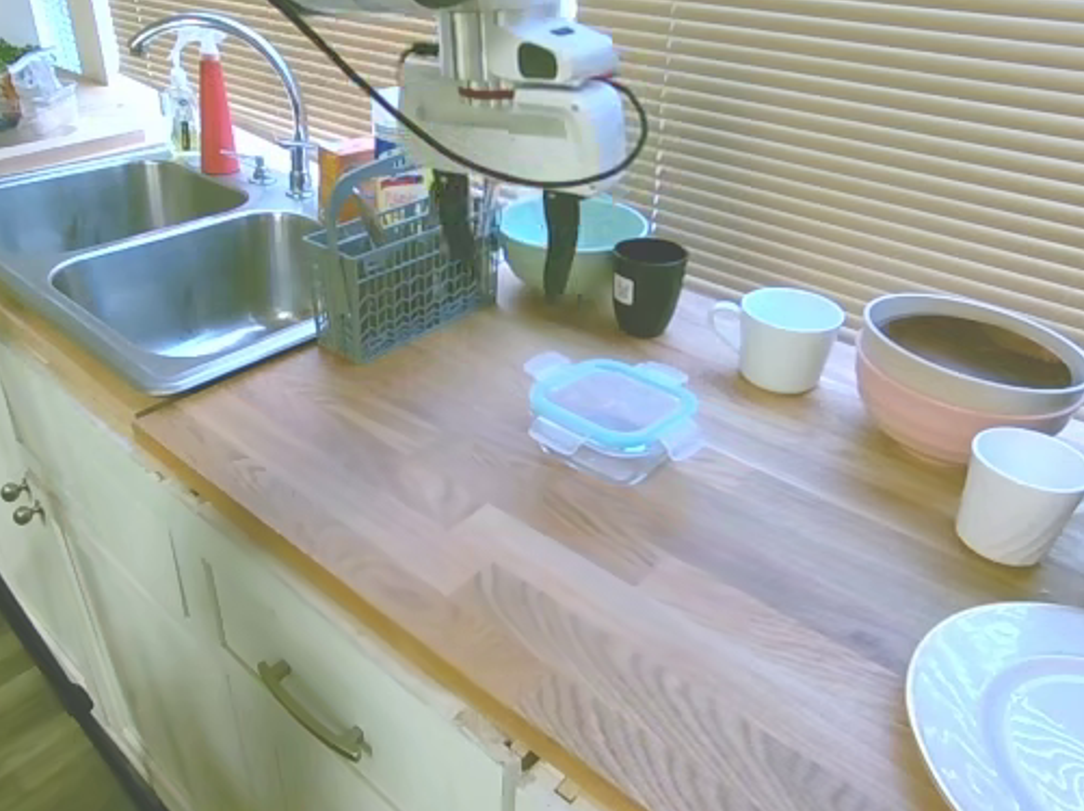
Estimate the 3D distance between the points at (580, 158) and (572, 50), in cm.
7.3
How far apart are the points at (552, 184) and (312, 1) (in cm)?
20.6
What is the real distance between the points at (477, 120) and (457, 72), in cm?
4.8
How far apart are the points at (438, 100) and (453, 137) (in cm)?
3.1
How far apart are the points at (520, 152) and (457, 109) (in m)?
0.07
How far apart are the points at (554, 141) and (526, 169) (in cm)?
3.5
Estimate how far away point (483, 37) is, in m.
0.57
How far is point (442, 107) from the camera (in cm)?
65.8
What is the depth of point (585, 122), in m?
0.57
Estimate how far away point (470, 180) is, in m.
0.69
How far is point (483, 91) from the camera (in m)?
0.61
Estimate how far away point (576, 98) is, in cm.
56.5
